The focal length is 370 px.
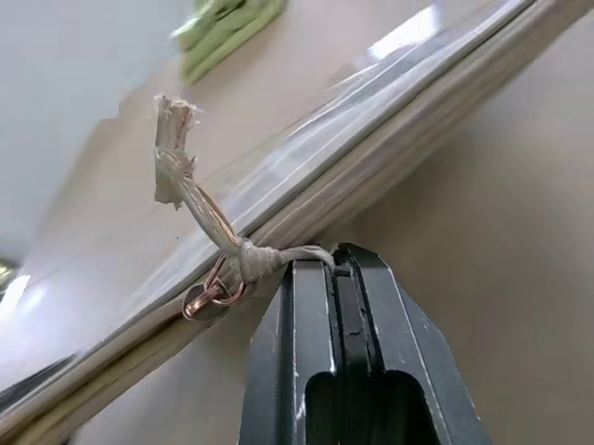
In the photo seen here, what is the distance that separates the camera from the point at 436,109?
8.5cm

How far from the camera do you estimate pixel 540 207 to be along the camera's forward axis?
11.7cm

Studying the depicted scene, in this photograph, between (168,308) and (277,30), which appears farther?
(277,30)

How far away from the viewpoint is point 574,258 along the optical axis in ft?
0.341

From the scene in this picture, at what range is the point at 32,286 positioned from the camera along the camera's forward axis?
478 millimetres

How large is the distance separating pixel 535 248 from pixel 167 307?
0.356 ft

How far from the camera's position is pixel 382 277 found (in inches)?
2.91

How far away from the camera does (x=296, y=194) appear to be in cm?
9.1

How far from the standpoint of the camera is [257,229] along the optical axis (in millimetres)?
92

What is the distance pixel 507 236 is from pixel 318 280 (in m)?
0.078

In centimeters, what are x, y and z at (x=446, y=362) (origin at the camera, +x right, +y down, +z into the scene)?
(2.5, 2.3, 6.0)

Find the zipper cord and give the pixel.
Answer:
(200,218)

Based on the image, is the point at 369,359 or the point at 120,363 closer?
the point at 369,359

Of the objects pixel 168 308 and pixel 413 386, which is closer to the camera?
pixel 413 386

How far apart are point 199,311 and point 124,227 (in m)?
0.305

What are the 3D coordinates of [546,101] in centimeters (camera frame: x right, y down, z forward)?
(9.1, -4.4, 13.1)

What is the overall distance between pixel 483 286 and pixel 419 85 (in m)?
0.067

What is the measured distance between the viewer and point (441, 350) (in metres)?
0.062
